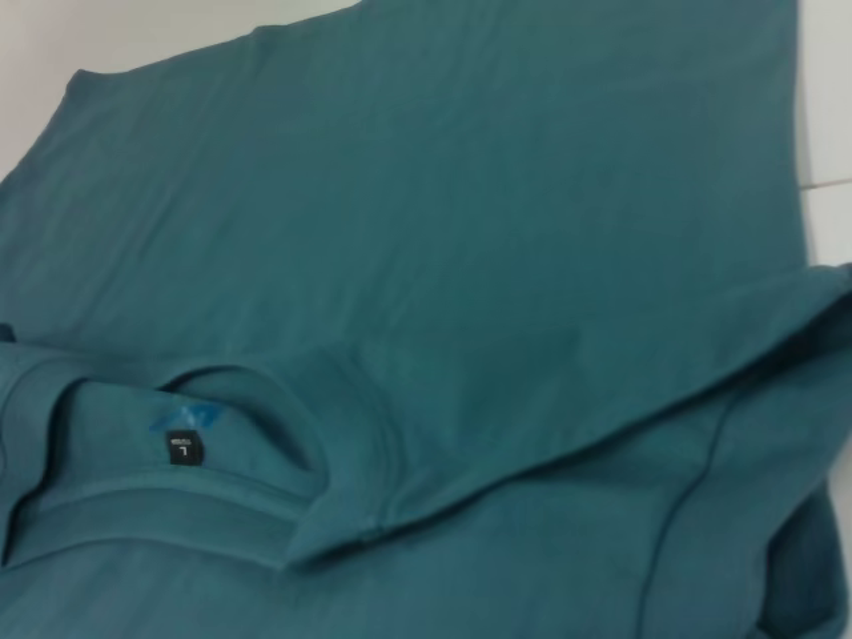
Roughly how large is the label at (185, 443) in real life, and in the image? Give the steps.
True span: about 1.6 cm
Opposite edges: (185, 429), (185, 465)
Span in the image = 465 - 429 = 36 px
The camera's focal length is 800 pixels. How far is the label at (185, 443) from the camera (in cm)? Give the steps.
Distance = focal length * true span / span in the image = 800 * 1.6 / 36 = 35.6 cm
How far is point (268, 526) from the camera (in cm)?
29.8
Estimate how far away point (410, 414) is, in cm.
30.6
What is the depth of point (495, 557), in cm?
25.3
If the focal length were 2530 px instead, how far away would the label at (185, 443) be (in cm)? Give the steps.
Distance = focal length * true span / span in the image = 2530 * 1.6 / 36 = 112.4 cm
